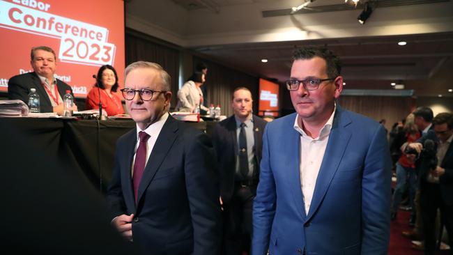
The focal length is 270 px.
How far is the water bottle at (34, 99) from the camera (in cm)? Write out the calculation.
Opposite edges: (33, 88), (33, 112)
Real size across the view ≈ 22.2 cm
Size in pixels = 112 - 88 = 24 px
Depth = focal length · real size / size in pixels = 270 · 22.2 / 24 = 249.8 cm
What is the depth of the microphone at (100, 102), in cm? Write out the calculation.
Opposite edges: (95, 75), (101, 119)
Real size across the view ≈ 37.3 cm
Size in pixels = √((101 - 95)² + (119 - 75)²) = 44 px
Depth = focal length · real size / size in pixels = 270 · 37.3 / 44 = 228.9 cm
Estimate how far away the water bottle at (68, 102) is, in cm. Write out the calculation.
Opposite edges: (68, 90), (68, 117)
Real size across the view ≈ 23.3 cm
Size in pixels = 117 - 90 = 27 px
Depth = focal length · real size / size in pixels = 270 · 23.3 / 27 = 233.0 cm
